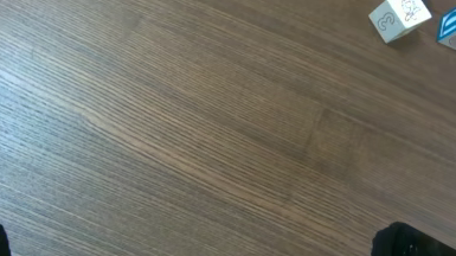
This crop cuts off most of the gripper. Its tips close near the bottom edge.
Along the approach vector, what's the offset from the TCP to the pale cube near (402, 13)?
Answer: 24.5 cm
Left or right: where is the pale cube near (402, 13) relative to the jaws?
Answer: right
